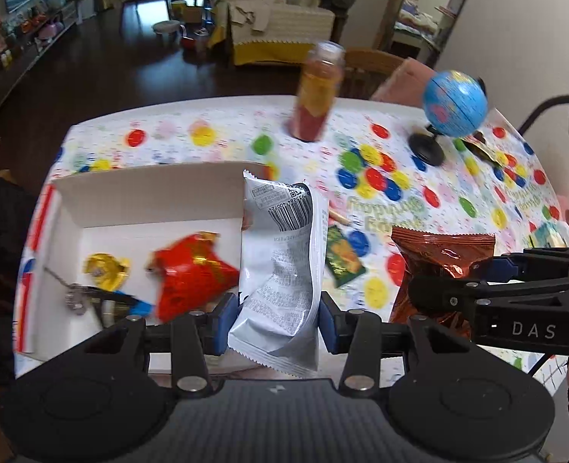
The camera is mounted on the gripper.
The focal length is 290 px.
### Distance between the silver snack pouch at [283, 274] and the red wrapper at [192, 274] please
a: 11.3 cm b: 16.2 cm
b: 16.2 cm

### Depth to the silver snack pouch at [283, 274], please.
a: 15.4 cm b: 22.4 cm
a: 15.4 cm

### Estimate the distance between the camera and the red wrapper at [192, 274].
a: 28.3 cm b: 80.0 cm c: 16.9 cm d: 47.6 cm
a: 28.3 cm

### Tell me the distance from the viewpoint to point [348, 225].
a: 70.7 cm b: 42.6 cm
b: 42.6 cm

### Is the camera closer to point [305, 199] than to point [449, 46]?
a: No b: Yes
b: Yes

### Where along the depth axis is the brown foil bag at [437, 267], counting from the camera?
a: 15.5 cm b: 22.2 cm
a: 15.5 cm

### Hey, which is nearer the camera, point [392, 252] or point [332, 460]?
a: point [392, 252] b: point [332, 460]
b: point [332, 460]

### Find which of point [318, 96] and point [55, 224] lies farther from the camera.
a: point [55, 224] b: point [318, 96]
b: point [318, 96]

